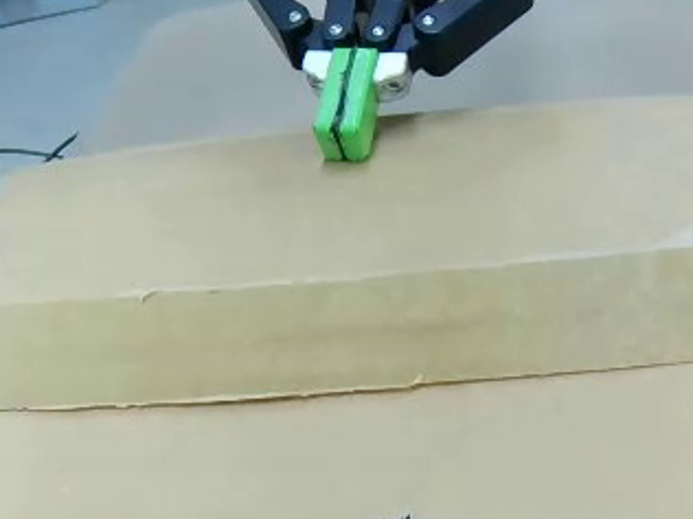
Range to the point at (209,292)? (Unit: centimetres)
Approx. 22.9 cm.
Next, the distance between the point at (297,323) and the point at (496,406). (Unit: centimetres)
Approx. 6.0 cm.
What's the z-distance of the point at (80,44) from the camera? (Unit: centimetres)
Approx. 318.3 cm.
quick check: the point at (297,323) or the point at (566,425) closer to cam?
The point at (566,425).
What's the depth of the point at (292,215) in this frame? (Unit: centimetres)
Approx. 25.3 cm.
